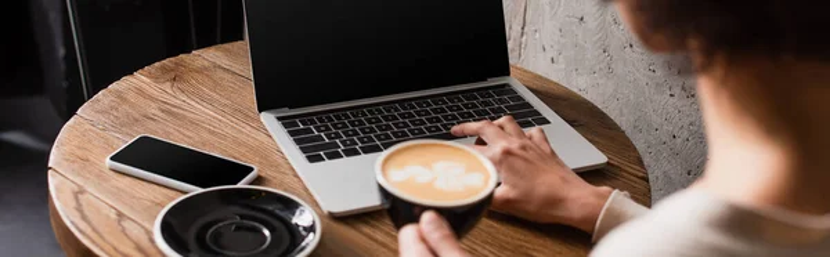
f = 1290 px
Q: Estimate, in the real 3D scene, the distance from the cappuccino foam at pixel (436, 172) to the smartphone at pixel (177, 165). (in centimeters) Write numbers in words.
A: Twenty-eight centimetres.
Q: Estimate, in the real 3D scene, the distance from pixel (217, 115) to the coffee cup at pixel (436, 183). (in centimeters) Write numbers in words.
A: Thirty-eight centimetres.
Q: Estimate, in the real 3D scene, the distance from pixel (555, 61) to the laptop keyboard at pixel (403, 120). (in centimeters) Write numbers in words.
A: Forty-five centimetres.
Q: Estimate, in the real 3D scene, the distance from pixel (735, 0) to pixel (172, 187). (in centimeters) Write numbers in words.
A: Fifty-five centimetres.
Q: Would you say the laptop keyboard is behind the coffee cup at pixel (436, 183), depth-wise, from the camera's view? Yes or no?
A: Yes.
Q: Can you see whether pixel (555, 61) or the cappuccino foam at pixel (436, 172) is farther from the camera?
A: Pixel (555, 61).
